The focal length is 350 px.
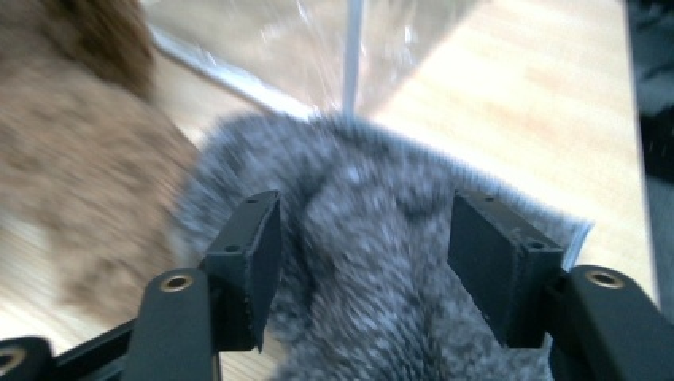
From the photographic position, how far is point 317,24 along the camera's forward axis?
0.26 meters

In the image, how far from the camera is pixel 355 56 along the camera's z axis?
15.9 centimetres

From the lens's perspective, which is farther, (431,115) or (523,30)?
(523,30)

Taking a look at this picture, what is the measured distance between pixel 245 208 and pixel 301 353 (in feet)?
0.16

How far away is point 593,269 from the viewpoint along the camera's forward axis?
0.07 metres

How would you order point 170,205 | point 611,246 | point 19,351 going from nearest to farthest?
1. point 19,351
2. point 170,205
3. point 611,246

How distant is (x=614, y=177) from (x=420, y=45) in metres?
0.15

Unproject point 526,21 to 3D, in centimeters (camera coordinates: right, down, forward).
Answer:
(16.4, -14.6, 29.6)

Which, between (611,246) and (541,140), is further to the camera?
(541,140)

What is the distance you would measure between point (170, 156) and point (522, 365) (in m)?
0.17

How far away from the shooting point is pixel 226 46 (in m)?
0.23

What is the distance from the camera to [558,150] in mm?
215

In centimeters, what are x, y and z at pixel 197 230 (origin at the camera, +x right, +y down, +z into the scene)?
(-5.5, 1.6, 13.8)

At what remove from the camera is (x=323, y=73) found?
9.02 inches

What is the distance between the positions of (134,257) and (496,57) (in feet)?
0.89

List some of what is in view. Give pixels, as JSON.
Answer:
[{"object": "cloth", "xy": [374, 262]}]

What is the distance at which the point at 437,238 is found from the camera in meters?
0.15

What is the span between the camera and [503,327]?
7.4cm
